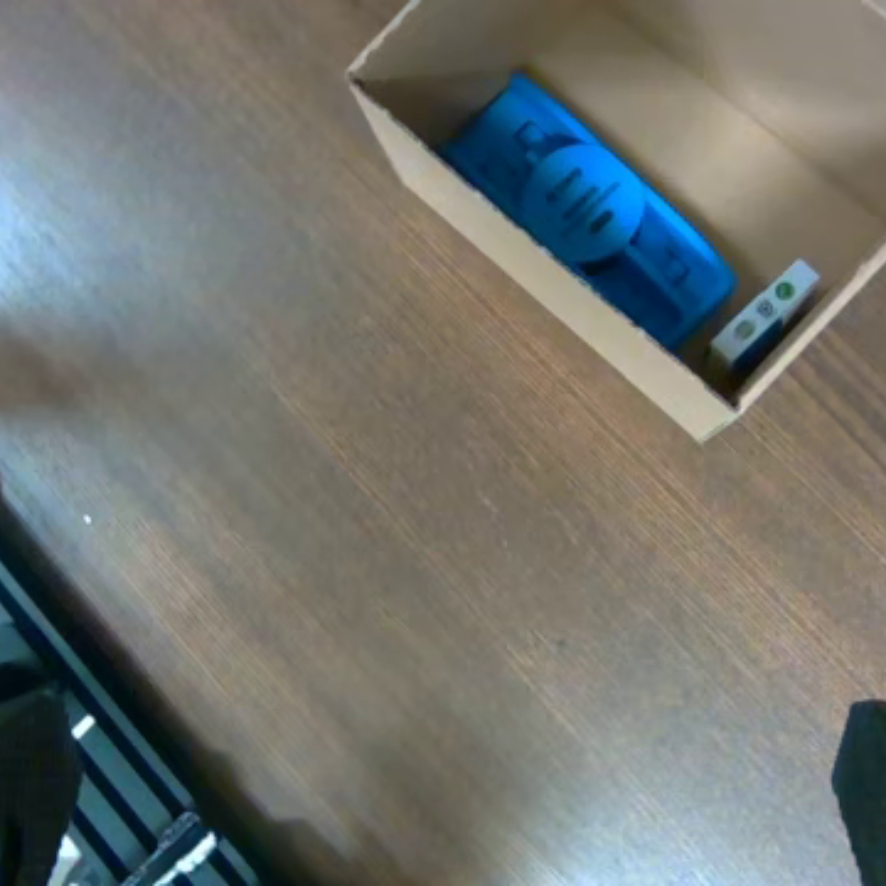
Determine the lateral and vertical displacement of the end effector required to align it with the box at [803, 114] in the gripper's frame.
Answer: Slide 14.7 cm right and 5.7 cm up.
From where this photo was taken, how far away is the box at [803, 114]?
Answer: 34.6 cm.
